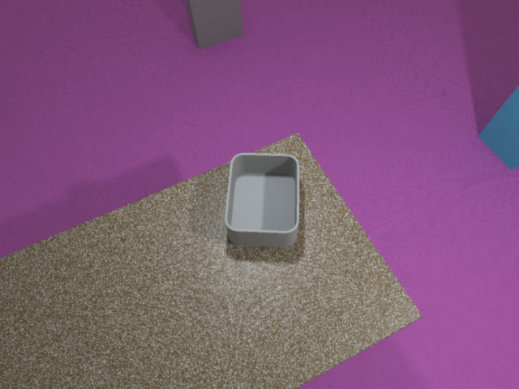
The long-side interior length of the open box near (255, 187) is 22.5 centimeters.
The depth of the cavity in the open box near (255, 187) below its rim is 9.6 centimeters.
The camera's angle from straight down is 28°.
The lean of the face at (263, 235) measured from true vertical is 2°.
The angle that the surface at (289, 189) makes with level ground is 0°.
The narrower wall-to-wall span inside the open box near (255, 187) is 17.7 centimeters.
